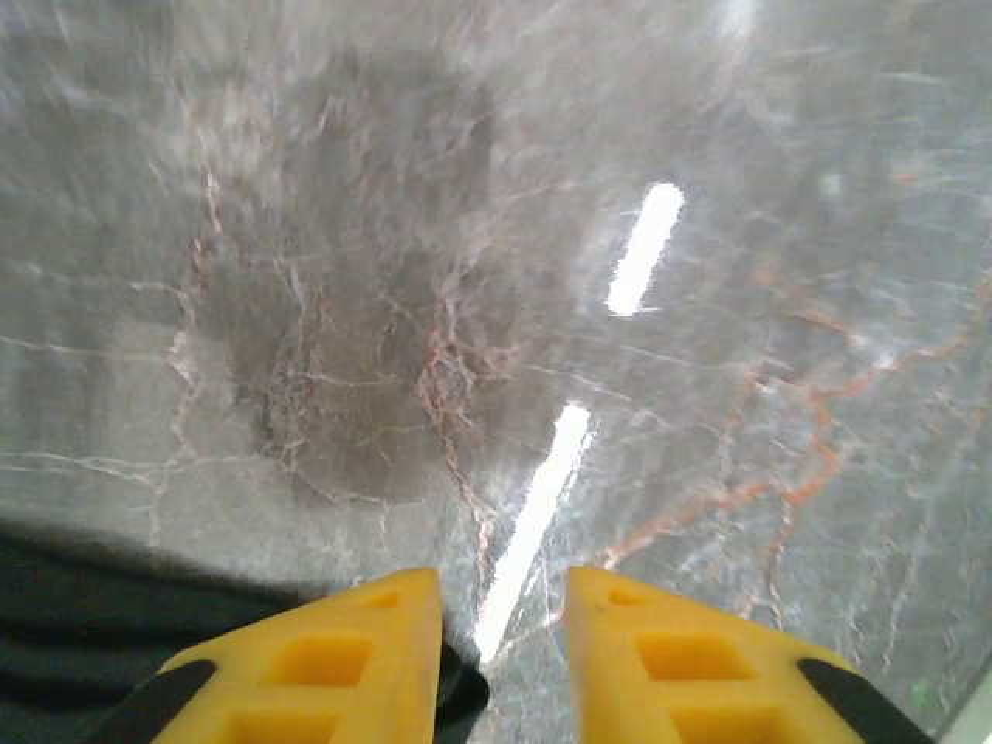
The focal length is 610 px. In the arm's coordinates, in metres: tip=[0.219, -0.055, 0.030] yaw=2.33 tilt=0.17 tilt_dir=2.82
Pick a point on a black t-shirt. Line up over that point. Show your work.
Black t-shirt: pixel (93, 622)
Going straight down, the gripper lands at: (487, 513)
Offset right in the picture ~ -0.068 m
Offset up in the picture ~ -0.010 m
Picture right, in the arm's axes = (cos(yaw), sin(yaw)) = (cos(2.33), sin(2.33)) = (-0.688, 0.725)
Picture up, in the arm's axes = (-sin(yaw), cos(yaw)) = (-0.725, -0.688)
Move = offset right * picture right + offset up * picture up = -0.068 * (-0.688, 0.725) + (-0.010) * (-0.725, -0.688) = (0.054, -0.042) m
New position = tip + move = (0.219, -0.055) + (0.054, -0.042) = (0.273, -0.097) m
Length of the move = sqrt(0.054**2 + (-0.042)**2) = 0.068 m
Lined up already (within 0.02 m)? 0.068 >= 0.02, so no
